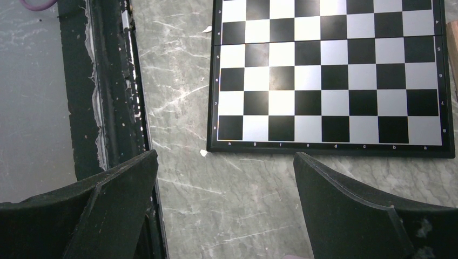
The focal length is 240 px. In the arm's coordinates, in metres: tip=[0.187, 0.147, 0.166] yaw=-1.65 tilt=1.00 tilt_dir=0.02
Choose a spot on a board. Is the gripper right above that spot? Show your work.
Board: at (329, 79)
Where the gripper would land: (249, 157)
Error right in the picture ~ 0.100 m
Error up in the picture ~ 0.093 m
Picture right, in the arm's axes = (cos(yaw), sin(yaw)) = (cos(-1.65), sin(-1.65)) = (-0.079, -0.997)
Picture up, in the arm's axes = (-sin(yaw), cos(yaw)) = (0.997, -0.079)
Move = error right * picture right + error up * picture up = 0.100 * (-0.079, -0.997) + 0.093 * (0.997, -0.079) = (0.085, -0.107) m
Goal = tip + move = (0.187, 0.147) + (0.085, -0.107) = (0.272, 0.040) m
Length of the move = sqrt(0.085**2 + (-0.107)**2) = 0.137 m
Lined up (within 0.02 m)? 0.137 >= 0.02, so no
